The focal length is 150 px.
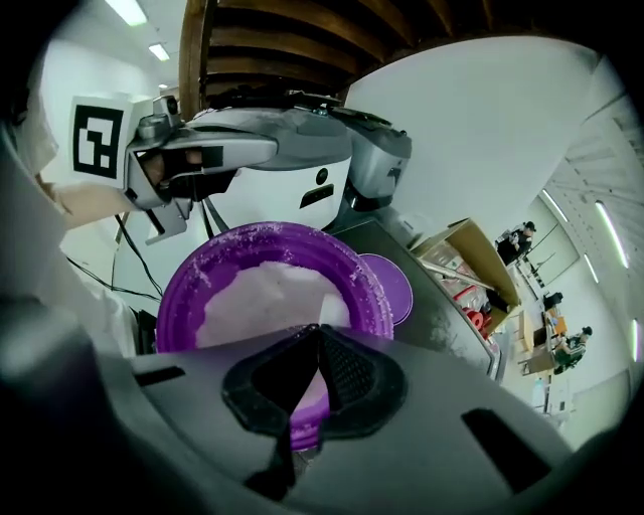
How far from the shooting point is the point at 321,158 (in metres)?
0.379

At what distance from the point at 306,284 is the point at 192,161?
16.4 cm

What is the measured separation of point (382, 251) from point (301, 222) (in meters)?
0.276

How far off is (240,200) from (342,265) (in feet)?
1.101

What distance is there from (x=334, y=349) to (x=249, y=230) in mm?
120

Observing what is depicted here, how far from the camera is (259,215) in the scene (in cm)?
38.5

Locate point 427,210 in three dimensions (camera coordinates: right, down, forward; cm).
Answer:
(83.6, -33.0, 104.0)

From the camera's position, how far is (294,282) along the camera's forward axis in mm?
159

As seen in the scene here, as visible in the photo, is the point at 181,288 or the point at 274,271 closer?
the point at 181,288

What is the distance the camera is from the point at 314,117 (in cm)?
29.6

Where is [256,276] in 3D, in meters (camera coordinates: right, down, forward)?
(-0.069, 0.025, 0.153)

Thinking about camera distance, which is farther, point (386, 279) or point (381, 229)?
point (381, 229)

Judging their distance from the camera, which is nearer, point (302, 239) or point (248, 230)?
point (248, 230)

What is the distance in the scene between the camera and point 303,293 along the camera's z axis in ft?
0.511

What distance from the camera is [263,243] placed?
149mm

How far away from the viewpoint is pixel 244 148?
0.111 metres

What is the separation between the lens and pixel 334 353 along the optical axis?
0.286 ft
